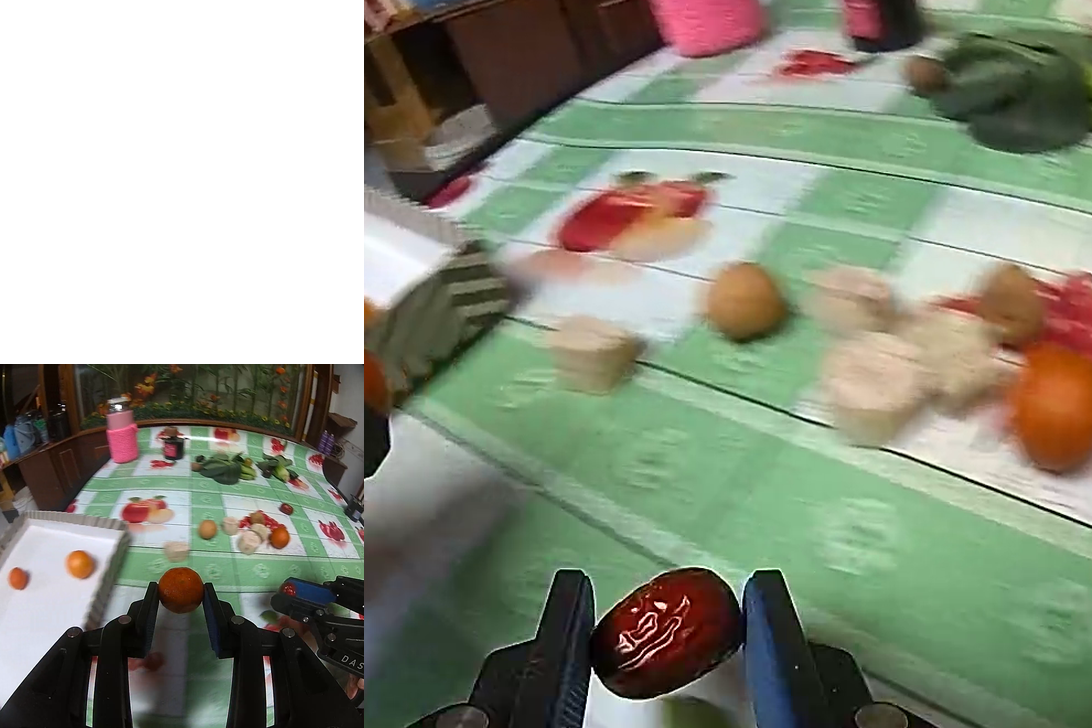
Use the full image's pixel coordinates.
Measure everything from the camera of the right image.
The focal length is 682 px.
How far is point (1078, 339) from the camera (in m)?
0.186
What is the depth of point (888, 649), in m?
0.146
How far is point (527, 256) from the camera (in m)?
0.322
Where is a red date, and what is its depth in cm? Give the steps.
Pixel: (667, 631)
Edge pixels: (600, 681), (732, 589)
Size in the image = sqrt((732 - 600)^2 + (681 - 589)^2) = 161 px
True size ≈ 2.8 cm
Depth = focal length * true size / size in the image = 682 * 2.8 / 161 = 11.9 cm
